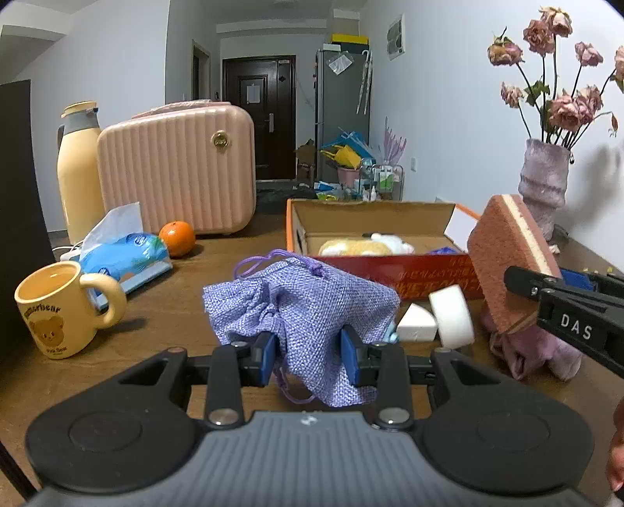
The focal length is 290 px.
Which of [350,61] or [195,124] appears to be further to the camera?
[350,61]

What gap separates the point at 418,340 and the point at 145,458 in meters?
0.286

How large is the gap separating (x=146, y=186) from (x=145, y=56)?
2601 millimetres

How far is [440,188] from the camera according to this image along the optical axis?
59.67 inches

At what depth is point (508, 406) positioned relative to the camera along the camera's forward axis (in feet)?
0.175

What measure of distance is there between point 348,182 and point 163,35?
2354 millimetres

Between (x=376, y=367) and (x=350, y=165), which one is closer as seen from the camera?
(x=376, y=367)

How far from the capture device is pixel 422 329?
0.904ft

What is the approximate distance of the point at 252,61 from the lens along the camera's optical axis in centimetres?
386.0

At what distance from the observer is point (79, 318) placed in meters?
0.238

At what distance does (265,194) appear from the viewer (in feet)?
4.438

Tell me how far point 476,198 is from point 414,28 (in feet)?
4.425

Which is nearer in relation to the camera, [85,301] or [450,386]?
[450,386]

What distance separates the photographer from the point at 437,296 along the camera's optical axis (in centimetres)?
25.5

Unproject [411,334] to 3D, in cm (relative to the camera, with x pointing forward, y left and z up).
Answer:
(28.0, -10.3, -7.6)

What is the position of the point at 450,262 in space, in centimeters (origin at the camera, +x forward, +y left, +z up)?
(31.1, -16.2, -0.2)

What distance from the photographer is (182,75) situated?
2.461 m
